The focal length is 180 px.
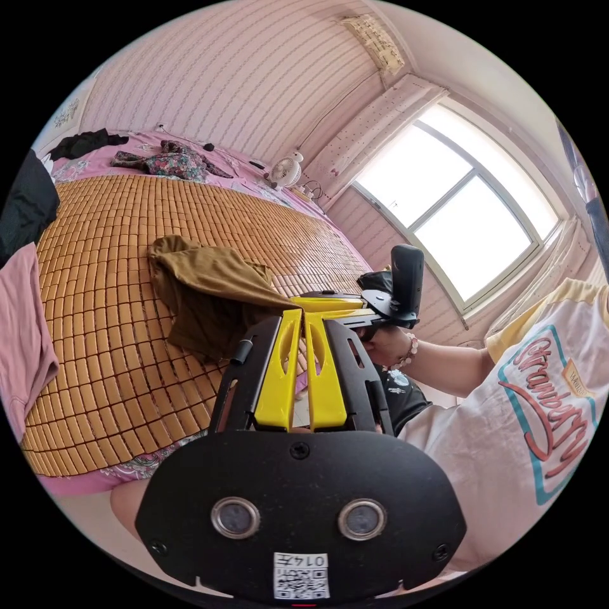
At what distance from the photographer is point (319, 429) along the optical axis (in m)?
0.060

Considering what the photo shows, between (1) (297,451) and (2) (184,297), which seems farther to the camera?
(2) (184,297)

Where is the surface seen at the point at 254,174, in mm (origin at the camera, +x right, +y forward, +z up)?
(-449, 1203, 1153)

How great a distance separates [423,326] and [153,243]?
2410 mm

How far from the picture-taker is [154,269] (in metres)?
0.318

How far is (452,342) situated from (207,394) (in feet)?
7.862

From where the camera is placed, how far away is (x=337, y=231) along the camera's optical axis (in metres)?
1.567

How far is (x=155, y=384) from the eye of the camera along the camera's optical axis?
0.224 meters

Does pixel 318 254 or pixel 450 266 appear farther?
pixel 450 266

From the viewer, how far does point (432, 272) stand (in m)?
1.752

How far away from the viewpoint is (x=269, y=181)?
1.272 metres

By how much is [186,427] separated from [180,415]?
2.3 centimetres

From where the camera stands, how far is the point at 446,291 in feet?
5.531

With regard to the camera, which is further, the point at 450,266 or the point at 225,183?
the point at 450,266

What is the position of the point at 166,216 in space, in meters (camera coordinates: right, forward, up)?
(-0.464, 0.427, 0.313)

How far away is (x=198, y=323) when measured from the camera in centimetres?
32.1

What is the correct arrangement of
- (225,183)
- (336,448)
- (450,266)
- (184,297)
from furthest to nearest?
(450,266), (225,183), (184,297), (336,448)

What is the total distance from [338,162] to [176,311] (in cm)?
265.3

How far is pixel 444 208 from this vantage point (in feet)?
5.240

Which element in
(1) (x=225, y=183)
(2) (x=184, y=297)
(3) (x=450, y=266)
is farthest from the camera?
(3) (x=450, y=266)

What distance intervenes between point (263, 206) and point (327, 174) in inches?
70.46

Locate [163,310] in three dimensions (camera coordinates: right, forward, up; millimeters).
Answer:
(-299, 302, 1)

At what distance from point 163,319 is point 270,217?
79.1 centimetres
